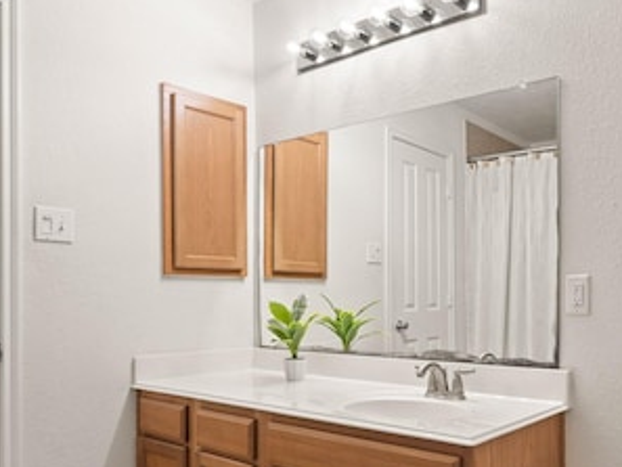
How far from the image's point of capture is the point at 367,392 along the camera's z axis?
2080 millimetres

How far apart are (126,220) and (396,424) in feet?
4.61

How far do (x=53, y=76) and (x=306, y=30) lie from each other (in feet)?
3.09

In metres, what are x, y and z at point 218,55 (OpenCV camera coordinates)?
(-0.35, -0.72, 2.80)

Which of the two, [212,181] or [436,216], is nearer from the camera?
[436,216]

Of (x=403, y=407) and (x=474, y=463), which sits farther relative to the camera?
(x=403, y=407)

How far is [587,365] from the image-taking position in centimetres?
163

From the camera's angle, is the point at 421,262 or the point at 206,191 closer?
the point at 421,262

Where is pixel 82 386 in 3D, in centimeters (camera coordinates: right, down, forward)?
(-77, 55, 231)

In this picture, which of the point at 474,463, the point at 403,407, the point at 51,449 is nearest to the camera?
the point at 474,463

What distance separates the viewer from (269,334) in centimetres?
273

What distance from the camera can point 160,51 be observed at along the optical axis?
2627 millimetres

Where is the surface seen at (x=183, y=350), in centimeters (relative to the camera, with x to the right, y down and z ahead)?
(-49, 48, 257)

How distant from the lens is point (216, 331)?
8.78 feet

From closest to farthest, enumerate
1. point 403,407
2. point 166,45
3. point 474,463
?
point 474,463, point 403,407, point 166,45

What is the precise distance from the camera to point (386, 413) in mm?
1831

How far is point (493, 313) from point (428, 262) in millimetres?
312

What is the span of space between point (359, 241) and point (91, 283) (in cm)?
95

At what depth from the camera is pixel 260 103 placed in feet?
9.38

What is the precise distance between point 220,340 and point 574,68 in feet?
5.76

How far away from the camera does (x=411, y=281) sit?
2.15m

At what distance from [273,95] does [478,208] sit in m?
1.20

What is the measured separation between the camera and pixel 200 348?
262 centimetres
